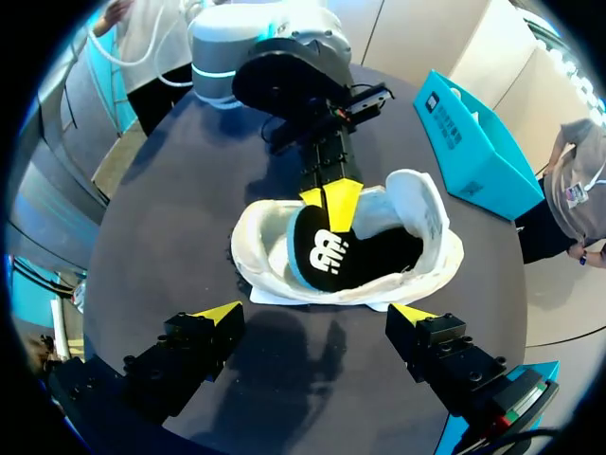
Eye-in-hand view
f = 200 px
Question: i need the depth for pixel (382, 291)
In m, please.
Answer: 0.139 m

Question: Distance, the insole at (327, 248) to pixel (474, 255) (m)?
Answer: 0.331 m

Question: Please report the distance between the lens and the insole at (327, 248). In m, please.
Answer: 0.140 m

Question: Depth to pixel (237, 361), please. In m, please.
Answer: 0.180 m

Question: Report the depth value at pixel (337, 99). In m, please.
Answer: 0.141 m

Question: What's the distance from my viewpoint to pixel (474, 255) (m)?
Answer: 0.290 m

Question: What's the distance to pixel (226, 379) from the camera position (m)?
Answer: 0.168 m

